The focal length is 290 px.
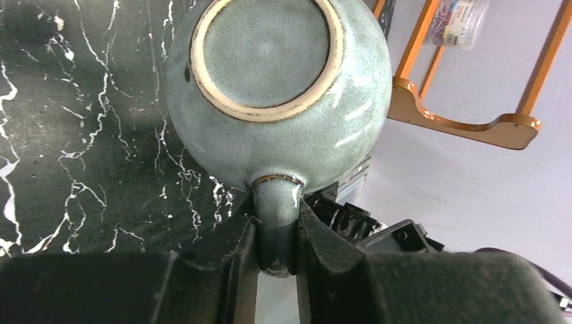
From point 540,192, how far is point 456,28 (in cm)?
46.8

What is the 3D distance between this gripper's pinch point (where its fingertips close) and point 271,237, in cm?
4.4

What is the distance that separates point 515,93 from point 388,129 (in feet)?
0.906

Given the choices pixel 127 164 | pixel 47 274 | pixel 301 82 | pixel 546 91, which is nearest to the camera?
pixel 47 274

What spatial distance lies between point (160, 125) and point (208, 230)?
6.97 inches

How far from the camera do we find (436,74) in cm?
66.4

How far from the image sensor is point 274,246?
10.6cm

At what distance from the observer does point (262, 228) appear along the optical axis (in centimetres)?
10.6

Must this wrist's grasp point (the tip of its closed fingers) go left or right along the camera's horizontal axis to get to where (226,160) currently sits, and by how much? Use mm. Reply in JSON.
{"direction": "left", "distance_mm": 17}

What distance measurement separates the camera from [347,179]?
30.12 inches

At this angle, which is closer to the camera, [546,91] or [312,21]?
[312,21]

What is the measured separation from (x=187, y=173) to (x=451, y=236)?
2.364 feet

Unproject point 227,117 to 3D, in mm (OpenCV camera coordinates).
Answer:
(-18, -16, 99)

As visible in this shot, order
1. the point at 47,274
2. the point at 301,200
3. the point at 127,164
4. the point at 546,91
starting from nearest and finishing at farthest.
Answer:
1. the point at 47,274
2. the point at 301,200
3. the point at 127,164
4. the point at 546,91

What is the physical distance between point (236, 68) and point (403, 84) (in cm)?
31.3

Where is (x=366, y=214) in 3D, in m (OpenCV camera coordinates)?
(0.170, 0.098, 0.578)

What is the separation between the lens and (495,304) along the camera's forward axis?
30 mm

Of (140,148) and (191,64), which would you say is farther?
(140,148)

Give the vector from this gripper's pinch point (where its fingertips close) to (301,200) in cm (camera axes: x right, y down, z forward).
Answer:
(1.1, -0.2, -2.1)

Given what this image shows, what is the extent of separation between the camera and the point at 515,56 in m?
0.569

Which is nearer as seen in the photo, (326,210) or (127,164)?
(127,164)

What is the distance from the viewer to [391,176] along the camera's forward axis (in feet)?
2.700

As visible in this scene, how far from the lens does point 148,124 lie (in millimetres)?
290

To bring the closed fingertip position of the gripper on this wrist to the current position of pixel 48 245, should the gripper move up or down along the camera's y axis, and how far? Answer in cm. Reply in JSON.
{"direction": "down", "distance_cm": 5.3}

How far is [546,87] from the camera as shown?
0.554 metres

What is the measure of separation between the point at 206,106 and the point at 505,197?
0.777 m

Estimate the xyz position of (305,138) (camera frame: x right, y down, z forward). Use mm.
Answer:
(9, -9, 100)
